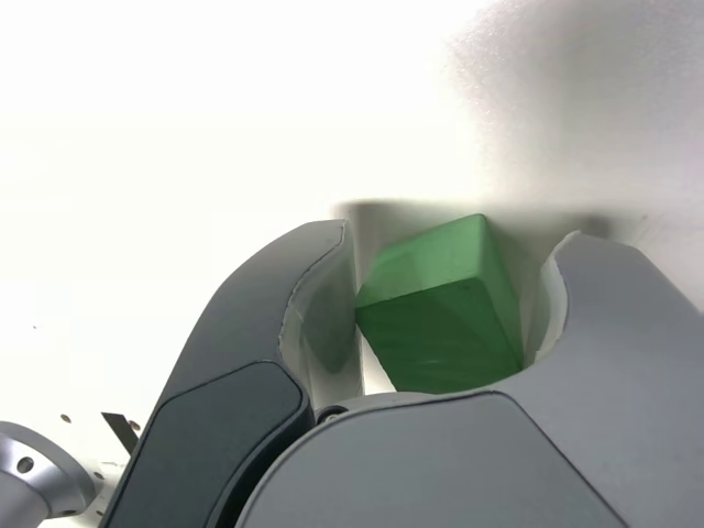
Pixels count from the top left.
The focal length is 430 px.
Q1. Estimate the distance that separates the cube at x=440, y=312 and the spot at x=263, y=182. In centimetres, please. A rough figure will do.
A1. 8

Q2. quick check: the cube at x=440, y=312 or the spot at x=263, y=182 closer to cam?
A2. cube at x=440, y=312

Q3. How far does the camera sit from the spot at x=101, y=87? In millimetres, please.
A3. 157

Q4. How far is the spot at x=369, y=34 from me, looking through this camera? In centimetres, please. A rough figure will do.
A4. 12

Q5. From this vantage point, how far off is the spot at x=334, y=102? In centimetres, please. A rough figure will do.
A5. 14

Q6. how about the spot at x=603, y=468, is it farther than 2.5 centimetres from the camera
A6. yes

